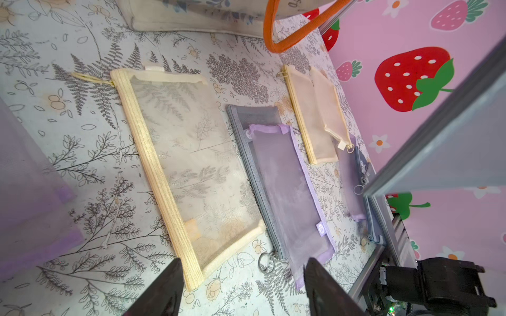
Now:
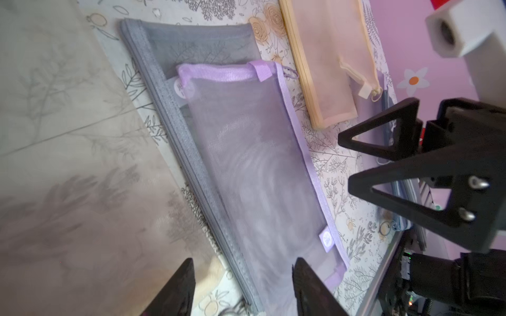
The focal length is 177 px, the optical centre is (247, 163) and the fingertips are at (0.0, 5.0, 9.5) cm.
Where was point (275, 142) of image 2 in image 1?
[290, 167]
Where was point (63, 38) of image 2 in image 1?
[207, 111]
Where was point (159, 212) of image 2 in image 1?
[237, 190]
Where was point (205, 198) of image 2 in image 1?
[257, 187]
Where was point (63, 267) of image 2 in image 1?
[204, 203]
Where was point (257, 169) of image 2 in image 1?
[282, 179]
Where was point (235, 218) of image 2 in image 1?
[272, 203]
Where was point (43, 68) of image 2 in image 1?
[201, 122]
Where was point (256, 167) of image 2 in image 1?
[281, 178]
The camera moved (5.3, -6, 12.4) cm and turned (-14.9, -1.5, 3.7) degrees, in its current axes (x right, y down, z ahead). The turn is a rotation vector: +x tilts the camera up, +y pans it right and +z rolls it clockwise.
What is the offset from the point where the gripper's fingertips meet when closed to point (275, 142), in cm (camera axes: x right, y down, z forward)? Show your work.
Match in image 1: (290, 167)
Lens distortion: small
With the camera's turn undone = (290, 167) rotated by (14.9, 1.5, -3.7) degrees = (295, 117)
Disparity in y = 117 − 142 = -25 px
Pixels from centre = 117 − 163 = -46 px
Depth = (focal length × move down − pixels from centre × move ahead) / disparity = (177 × (-6) − (-46) × 12.4) / (-25) = (-1062 − (-570.4)) / (-25) = -491.6 / (-25) = 19.7 cm
Right of the camera = (x − centre x) × depth / focal length = (275 − 247) × 19.7 / 177 = 3.1 cm
Down from the camera = (y − centre y) × depth / focal length = (142 − 163) × 19.7 / 177 = -2.3 cm
From the fingertips = (right, down, depth) − fingertips = (3.1, -2.3, 19.7) − (0.0, 5.0, 9.5) = (3.1, -7.3, 10.2) cm
Would the fingertips close on that exact spot? no
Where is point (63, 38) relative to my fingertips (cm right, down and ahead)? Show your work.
Match in image 1: (207, 111)
Lens distortion: small
With the camera's turn undone = (207, 111) rotated by (14.9, 1.5, -3.7) degrees = (202, 59)
Disparity in x = 202 − 63 = 139 px
Pixels from centre = 202 − 247 = -45 px
Depth = (focal length × move right − pixels from centre × move ahead) / disparity = (177 × 5.3 − (-45) × 12.4) / 139 = (938.1 − (-558)) / 139 = 1496.1 / 139 = 10.8 cm
Right of the camera ≈ -11.2 cm
Down from the camera ≈ -7.2 cm
From the fingertips = (right, down, depth) − fingertips = (-11.2, -7.2, 10.8) − (0.0, 5.0, 9.5) = (-11.2, -12.2, 1.3) cm
Would the fingertips close on that exact spot? no
